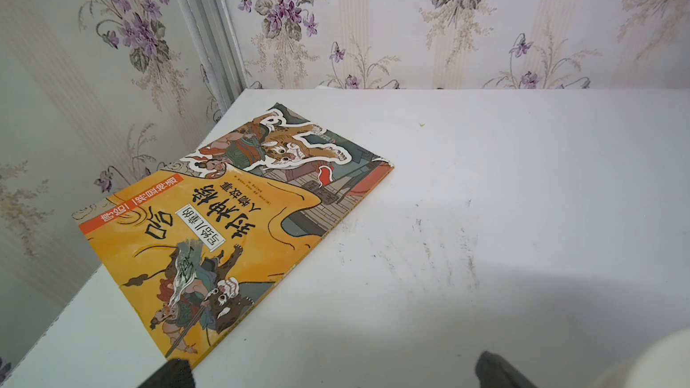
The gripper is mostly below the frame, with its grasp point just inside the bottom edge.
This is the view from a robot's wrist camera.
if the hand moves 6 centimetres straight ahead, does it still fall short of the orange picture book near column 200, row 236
yes
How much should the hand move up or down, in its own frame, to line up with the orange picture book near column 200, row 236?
4.7 centimetres down
